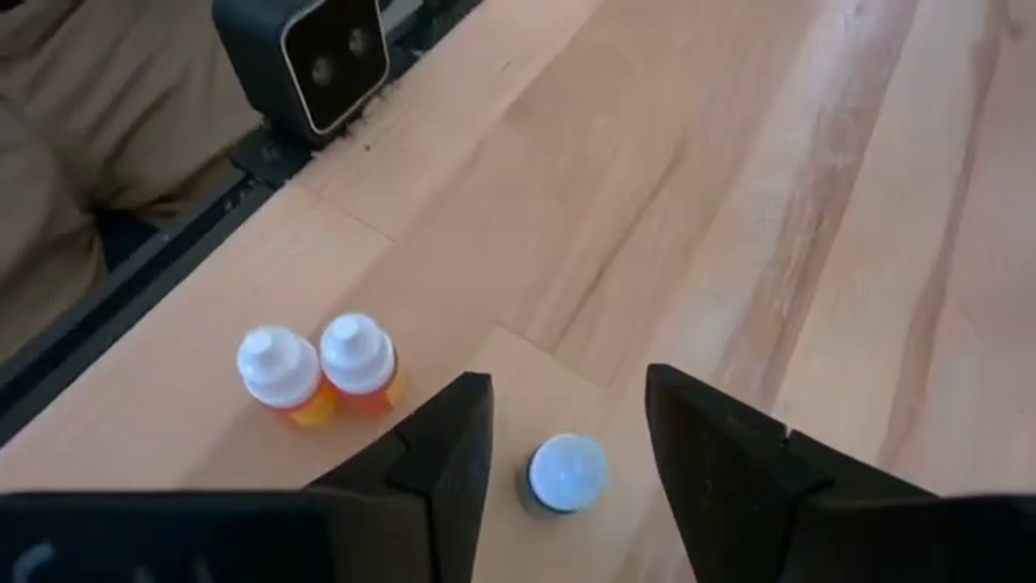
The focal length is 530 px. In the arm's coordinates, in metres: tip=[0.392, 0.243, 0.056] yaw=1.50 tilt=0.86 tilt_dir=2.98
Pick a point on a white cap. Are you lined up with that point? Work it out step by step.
White cap: at (567, 472)
Spot straight below the gripper: (535, 444)
Offset right in the picture ≈ 0.002 m
Offset up in the picture ≈ -0.015 m
Picture right, in the arm's axes = (cos(yaw), sin(yaw)) = (cos(1.50), sin(1.50)) = (0.071, 0.997)
Picture up, in the arm's axes = (-sin(yaw), cos(yaw)) = (-0.997, 0.071)
Move = offset right × picture right + offset up × picture up = 0.002 × (0.071, 0.997) + (-0.015) × (-0.997, 0.071) = (0.015, 0.001) m
Goal = tip + move = (0.392, 0.243) + (0.015, 0.001) = (0.407, 0.244) m
Length of the move = √(0.015² + 0.001²) = 0.015 m
Lined up (within 0.02 m)? 0.015 < 0.02, so yes
